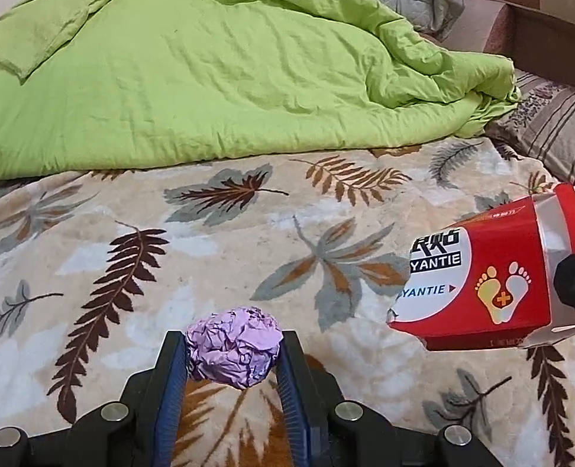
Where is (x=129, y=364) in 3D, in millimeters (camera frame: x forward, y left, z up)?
(232, 112, -95)

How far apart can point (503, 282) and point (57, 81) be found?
621 millimetres

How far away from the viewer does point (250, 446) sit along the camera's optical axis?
0.189m

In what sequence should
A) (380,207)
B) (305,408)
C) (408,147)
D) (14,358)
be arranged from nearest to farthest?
1. (305,408)
2. (14,358)
3. (380,207)
4. (408,147)

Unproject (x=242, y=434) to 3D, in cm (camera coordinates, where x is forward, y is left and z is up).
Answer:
(19.6, 2.4, -12.1)

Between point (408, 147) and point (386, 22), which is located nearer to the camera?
point (408, 147)

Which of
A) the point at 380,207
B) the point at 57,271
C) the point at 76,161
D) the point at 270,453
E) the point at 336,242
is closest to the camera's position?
the point at 270,453

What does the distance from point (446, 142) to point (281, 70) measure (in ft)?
1.122

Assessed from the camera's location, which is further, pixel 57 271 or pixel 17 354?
pixel 57 271

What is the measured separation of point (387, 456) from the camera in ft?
0.208

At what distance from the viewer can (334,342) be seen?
26.3 cm

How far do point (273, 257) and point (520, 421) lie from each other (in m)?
0.265

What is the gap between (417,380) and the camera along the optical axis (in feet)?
0.759

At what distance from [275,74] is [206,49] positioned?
129 mm

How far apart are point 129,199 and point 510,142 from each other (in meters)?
0.718

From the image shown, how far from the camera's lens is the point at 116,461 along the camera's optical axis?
5.9cm

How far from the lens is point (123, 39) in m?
0.515

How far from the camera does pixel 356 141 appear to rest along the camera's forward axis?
0.576 metres

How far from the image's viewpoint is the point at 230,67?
0.578m

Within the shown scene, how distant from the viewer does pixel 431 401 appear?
216 millimetres

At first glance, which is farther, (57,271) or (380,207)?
(380,207)

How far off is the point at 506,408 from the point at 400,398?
8.6 centimetres

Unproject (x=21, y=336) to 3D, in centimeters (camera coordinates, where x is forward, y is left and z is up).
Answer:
(23.1, 21.5, -8.4)
